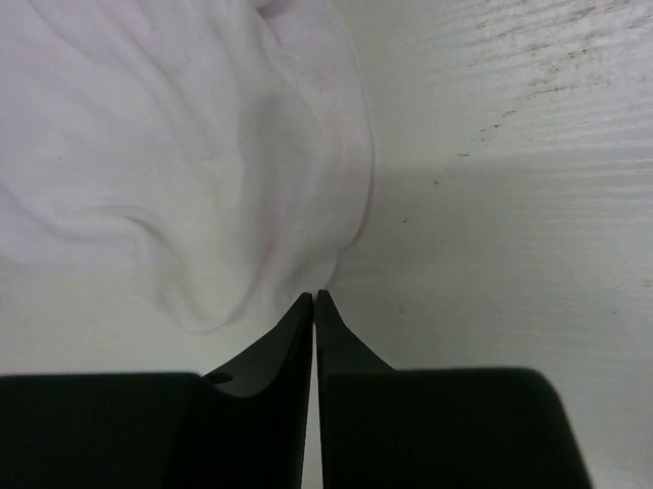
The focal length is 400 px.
Quick one: pixel (504,117) or pixel (137,219), which is farther out from the camera? Use a full sentence.
Given pixel (137,219) and pixel (504,117), the farther one from the lens is pixel (137,219).
Please report the distance between the lens and pixel (278,131). Use a full sentence.
In this image, the depth of pixel (278,131) is roughly 148 mm.
Distance between pixel (137,219) and pixel (70,235) please
Use a full sentence.
From pixel (137,219) to pixel (70,235) it is 49 mm.
Determine whether pixel (401,183) or pixel (70,235) is closer to the camera. Use a full sentence.
Measured from the camera, the closer of pixel (401,183) and pixel (70,235) is pixel (401,183).
Where along the depth axis is pixel (16,238), counting from the camera? Use a full sentence.
The distance between the lens and pixel (16,238) is 228 mm.
Next, the distance between pixel (67,209) and pixel (278,131). Use a full sentence.
In the real scene, pixel (67,209) and pixel (278,131) are separated by 127 mm, point to point.
At what distance from the camera does pixel (67,209) appear? Use a full sentence.
In camera coordinates, pixel (67,209) has a depth of 201 mm.
